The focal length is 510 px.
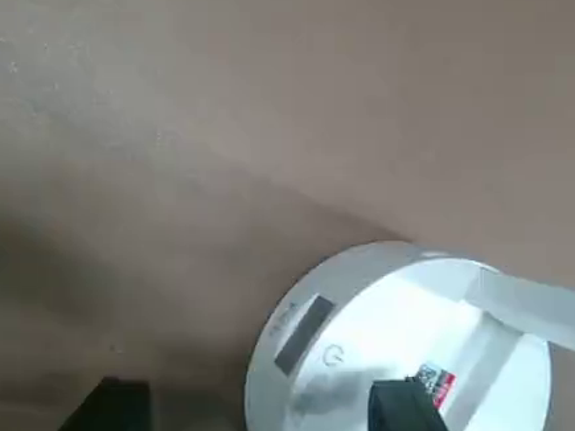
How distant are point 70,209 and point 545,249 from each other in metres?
0.208

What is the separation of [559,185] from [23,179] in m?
0.225

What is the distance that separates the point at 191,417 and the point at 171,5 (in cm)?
14.2

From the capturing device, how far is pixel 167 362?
0.585 feet

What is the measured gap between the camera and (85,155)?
16.2cm

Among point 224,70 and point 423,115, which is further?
point 423,115

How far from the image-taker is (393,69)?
0.653 feet

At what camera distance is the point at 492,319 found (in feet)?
0.628

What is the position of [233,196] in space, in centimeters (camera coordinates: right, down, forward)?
(-1.9, -0.7, 18.1)

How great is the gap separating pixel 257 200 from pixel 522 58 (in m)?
0.136

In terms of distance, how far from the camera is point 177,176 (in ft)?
0.567

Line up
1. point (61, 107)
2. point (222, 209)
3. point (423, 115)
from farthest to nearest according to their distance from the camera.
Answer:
point (423, 115), point (222, 209), point (61, 107)

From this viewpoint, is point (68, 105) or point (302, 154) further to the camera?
point (302, 154)

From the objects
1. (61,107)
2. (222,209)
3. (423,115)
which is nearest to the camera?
(61,107)

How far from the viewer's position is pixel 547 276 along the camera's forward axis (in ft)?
0.800

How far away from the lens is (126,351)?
0.567ft

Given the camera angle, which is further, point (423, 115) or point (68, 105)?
point (423, 115)

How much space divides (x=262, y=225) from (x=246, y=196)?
0.040 ft

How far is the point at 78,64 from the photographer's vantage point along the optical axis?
0.158 meters

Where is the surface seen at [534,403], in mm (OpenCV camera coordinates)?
(98, 75, 197)

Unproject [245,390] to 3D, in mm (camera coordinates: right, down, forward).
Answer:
(-16, 66, 190)

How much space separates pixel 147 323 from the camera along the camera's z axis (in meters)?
0.174

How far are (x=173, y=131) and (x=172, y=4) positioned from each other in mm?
40
